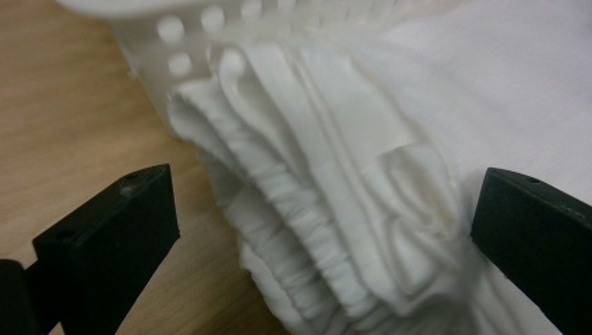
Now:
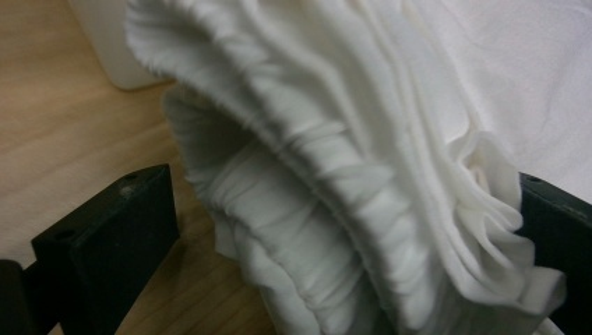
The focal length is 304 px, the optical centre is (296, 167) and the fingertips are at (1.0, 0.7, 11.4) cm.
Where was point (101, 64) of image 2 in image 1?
[161, 121]
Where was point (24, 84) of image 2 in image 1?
[116, 139]
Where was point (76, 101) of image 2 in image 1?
[147, 149]
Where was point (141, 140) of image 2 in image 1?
[189, 175]
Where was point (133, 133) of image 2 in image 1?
[183, 170]
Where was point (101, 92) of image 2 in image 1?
[162, 141]
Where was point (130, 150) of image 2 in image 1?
[181, 183]
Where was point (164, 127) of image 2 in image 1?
[201, 167]
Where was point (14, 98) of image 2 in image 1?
[110, 150]
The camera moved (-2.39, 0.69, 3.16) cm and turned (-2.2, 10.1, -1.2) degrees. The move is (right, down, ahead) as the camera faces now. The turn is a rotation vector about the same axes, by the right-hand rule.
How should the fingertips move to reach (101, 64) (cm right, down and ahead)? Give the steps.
Same point in image 1: (161, 121)
Lens distortion: small
Without the rotation = (161, 121) rotated by (2.2, -10.1, 1.2) degrees = (91, 100)
Disparity in y = 100 − 64 = 36 px
Pixels from centre = 100 − 167 = -67 px
Depth = (focal length × move down − pixels from centre × move ahead) ÷ disparity = (304 × 0.69 − (-67) × 3.16) ÷ 36 = (209.76 − (-211.72)) ÷ 36 = 421.48 ÷ 36 = 11.7 cm
Right of the camera = (x − centre x) × depth ÷ focal length = (101 − 296) × 11.7 ÷ 304 = -7.5 cm
Down from the camera = (y − centre y) × depth ÷ focal length = (64 − 167) × 11.7 ÷ 304 = -4.0 cm
From the fingertips = (right, down, depth) − fingertips = (-7.5, -4.0, 11.7) − (1.0, 0.7, 11.4) = (-8.5, -4.7, 0.3) cm
Between the fingers? no
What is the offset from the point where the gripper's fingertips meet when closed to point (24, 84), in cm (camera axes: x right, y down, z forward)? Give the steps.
Same point in image 1: (116, 139)
Lens distortion: small
Without the rotation = (116, 139) rotated by (2.2, -10.1, 1.2) degrees = (34, 118)
Disparity in y = 118 − 84 = 34 px
Pixels from centre = 118 − 167 = -49 px
Depth = (focal length × move down − pixels from centre × move ahead) ÷ disparity = (304 × 0.69 − (-49) × 3.16) ÷ 34 = (209.76 − (-154.84)) ÷ 34 = 364.6 ÷ 34 = 10.7 cm
Right of the camera = (x − centre x) × depth ÷ focal length = (24 − 296) × 10.7 ÷ 304 = -9.6 cm
Down from the camera = (y − centre y) × depth ÷ focal length = (84 − 167) × 10.7 ÷ 304 = -2.9 cm
From the fingertips = (right, down, depth) − fingertips = (-9.6, -2.9, 10.7) − (1.0, 0.7, 11.4) = (-10.6, -3.6, -0.7) cm
Between the fingers? no
